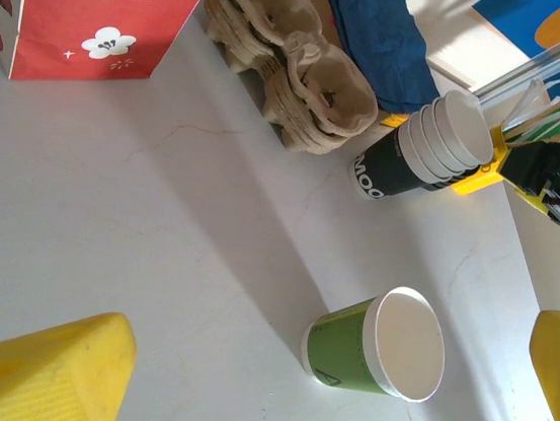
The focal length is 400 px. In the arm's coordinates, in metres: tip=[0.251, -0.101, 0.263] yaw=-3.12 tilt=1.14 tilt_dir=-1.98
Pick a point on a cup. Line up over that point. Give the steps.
Cup: at (397, 344)
Spot straight below the gripper: (77, 384)
Offset right in the picture ≈ 0.217 m
Offset up in the picture ≈ 0.034 m
Picture right, in the arm's axes = (cos(yaw), sin(yaw)) = (cos(-3.12), sin(-3.12)) = (-1.000, -0.022)
Picture up, in the arm's axes = (-sin(yaw), cos(yaw)) = (0.022, -1.000)
Move = offset right · picture right + offset up · picture up = 0.217 · (-1.000, -0.022) + 0.034 · (0.022, -1.000) = (-0.216, -0.039) m
New position = tip + move = (0.251, -0.101) + (-0.216, -0.039) = (0.035, -0.140) m
Distance to move = √((-0.216)² + (-0.039)²) = 0.219 m
Lined up to begin with (within 0.02 m)? 0.219 ≥ 0.02, so no
